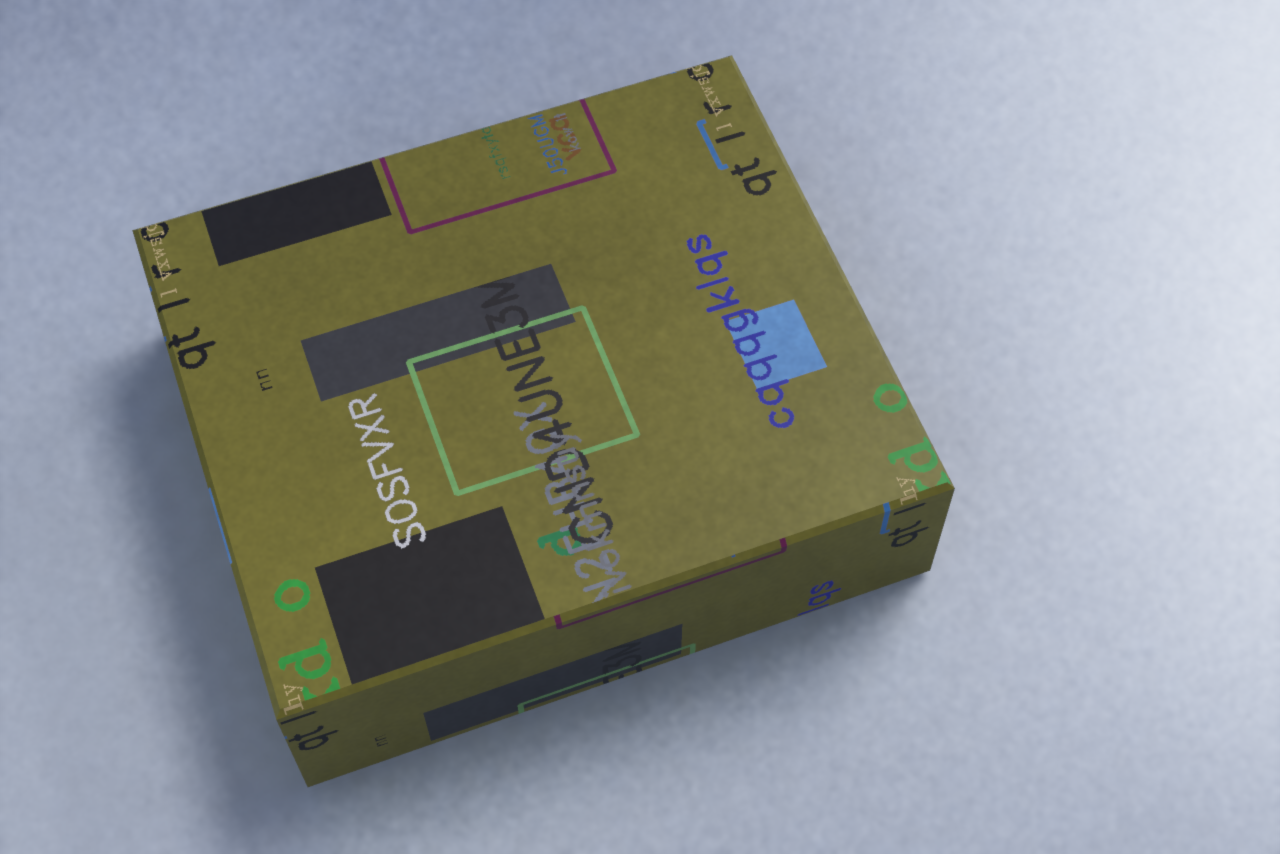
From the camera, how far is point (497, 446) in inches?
9.43

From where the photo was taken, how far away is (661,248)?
0.254m

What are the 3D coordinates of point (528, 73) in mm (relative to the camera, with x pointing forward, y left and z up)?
(302, 18, 56)

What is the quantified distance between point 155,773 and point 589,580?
6.4 cm

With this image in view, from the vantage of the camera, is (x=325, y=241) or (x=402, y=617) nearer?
(x=402, y=617)

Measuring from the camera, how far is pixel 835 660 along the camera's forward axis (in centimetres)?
25.2

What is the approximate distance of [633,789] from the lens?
0.244 metres

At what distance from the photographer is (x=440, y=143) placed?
263 millimetres

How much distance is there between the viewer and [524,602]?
229mm

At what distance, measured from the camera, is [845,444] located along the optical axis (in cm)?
24.0

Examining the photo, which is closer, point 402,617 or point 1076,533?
point 402,617

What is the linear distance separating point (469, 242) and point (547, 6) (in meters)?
0.070

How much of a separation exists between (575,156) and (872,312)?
0.051 meters

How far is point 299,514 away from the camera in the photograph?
0.771 ft

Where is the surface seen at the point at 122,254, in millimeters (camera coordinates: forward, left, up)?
(285, 77, 26)

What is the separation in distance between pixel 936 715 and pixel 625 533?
5.0 cm

